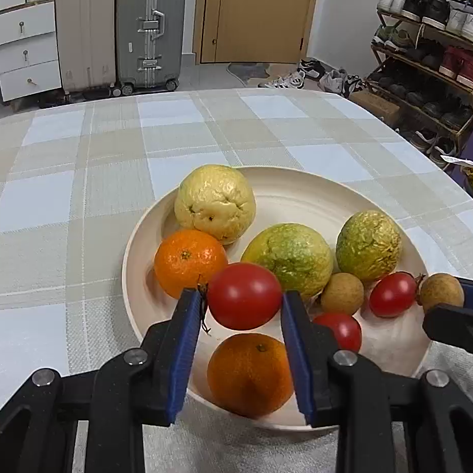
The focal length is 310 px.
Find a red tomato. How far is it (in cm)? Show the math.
Pixel: (245, 295)
Opposite edges: (207, 296), (281, 296)
Apparent size = 281 - 207 = 74 px
Physical size ~ 2.8 cm
Depth = focal length * physical size / apparent size = 310 * 2.8 / 74 = 11.7 cm
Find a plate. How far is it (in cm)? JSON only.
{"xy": [350, 193], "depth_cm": 24.2}
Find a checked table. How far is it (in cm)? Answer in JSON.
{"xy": [21, 204], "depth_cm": 22.4}
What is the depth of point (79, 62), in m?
1.28
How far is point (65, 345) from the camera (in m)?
0.15
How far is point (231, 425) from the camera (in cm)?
13.1
